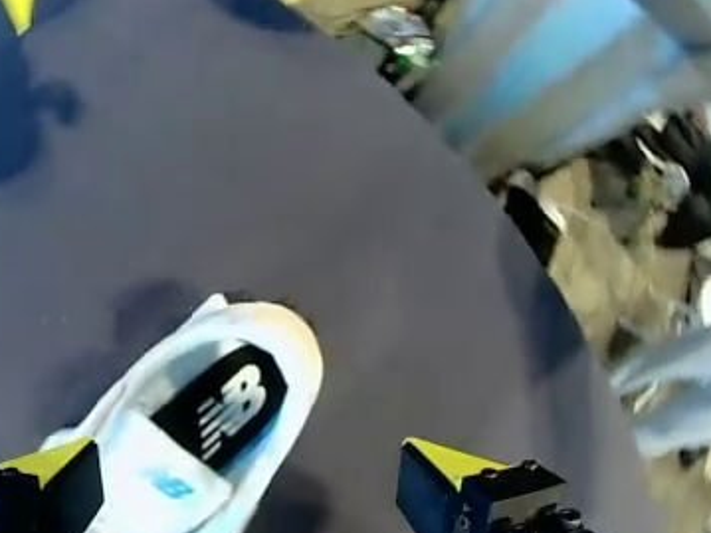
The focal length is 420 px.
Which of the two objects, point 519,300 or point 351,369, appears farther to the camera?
point 519,300

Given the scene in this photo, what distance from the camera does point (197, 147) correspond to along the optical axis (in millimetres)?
303

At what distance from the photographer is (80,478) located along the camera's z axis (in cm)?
7.3

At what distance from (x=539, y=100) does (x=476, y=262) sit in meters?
0.356

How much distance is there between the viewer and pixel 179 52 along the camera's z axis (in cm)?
31.9

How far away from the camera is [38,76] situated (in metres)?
0.264

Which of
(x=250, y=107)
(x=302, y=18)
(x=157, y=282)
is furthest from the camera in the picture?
(x=302, y=18)

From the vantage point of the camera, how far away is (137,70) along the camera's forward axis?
0.300 m

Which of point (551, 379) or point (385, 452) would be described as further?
point (551, 379)

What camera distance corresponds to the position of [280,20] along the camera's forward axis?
368 millimetres

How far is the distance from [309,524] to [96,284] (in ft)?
0.777

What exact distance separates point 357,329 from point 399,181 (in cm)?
13.7

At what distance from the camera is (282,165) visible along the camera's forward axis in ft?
1.071

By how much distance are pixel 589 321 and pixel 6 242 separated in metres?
1.822

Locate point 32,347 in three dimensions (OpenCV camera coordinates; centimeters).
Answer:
(-21.9, 5.6, 22.2)

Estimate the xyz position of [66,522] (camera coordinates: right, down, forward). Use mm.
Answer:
(-58, 56, 61)

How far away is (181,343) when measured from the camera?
0.620ft

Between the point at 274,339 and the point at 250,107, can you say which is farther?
the point at 250,107

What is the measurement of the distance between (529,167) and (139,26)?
72.8cm

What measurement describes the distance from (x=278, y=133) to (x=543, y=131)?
0.510 meters

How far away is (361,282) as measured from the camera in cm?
32.7

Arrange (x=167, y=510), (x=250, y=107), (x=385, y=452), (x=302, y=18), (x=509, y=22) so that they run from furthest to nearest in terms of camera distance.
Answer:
(x=509, y=22) > (x=302, y=18) > (x=250, y=107) > (x=385, y=452) > (x=167, y=510)

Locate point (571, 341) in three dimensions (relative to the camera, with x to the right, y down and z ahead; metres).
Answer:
(0.240, 0.075, 0.409)
